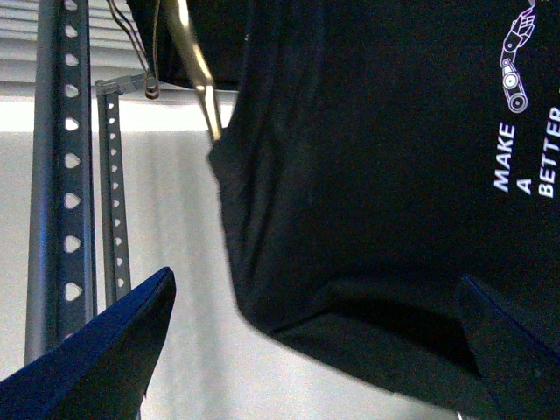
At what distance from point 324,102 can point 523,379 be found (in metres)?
0.190

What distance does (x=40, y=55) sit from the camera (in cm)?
41.7

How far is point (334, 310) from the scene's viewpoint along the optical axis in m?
0.203

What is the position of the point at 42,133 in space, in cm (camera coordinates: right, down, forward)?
(-26.2, -9.0, 38.1)

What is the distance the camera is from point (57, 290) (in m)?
0.344

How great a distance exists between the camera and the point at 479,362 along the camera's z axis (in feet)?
0.296

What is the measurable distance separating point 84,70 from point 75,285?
272 mm

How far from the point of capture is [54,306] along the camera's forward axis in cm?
33.4

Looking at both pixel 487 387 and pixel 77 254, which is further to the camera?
pixel 77 254

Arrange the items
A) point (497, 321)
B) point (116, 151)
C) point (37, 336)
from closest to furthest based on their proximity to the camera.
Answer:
point (497, 321), point (37, 336), point (116, 151)

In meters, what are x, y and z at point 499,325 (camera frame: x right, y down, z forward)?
(0.052, 0.026, 0.082)

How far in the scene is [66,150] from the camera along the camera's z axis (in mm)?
395

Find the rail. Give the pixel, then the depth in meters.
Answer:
(62, 174), 0.386 meters

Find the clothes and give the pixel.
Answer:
(367, 174)

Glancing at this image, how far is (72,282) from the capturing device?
13.93 inches

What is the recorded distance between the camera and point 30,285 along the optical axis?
0.332 metres

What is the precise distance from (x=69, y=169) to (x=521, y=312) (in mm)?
433

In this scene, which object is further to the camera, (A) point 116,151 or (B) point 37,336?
(A) point 116,151
